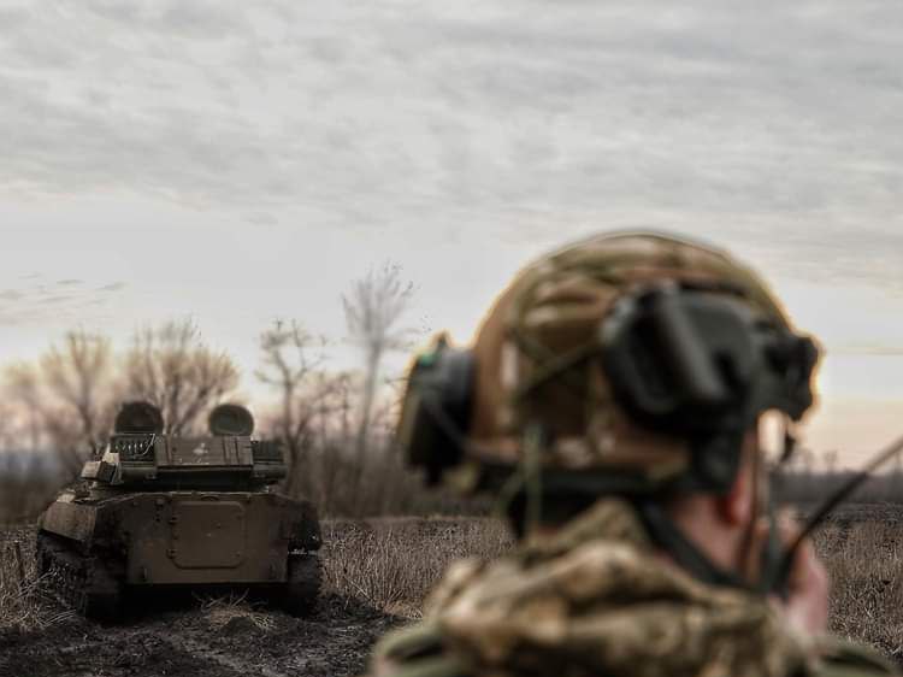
Does the headset located at column 648, row 380 sit beyond the 200 centimetres mark from the camera? Return a boolean. -> false
Estimate the distance between the camera and the ear cup located at column 680, row 360. In centimetres, please. Number only. -> 150
Distance of the camouflage helmet from the lens, in centimetres? Number only. -> 154
Where along the depth axis is the jacket hood, counting from the camera, in centimetres? Number only. -> 140
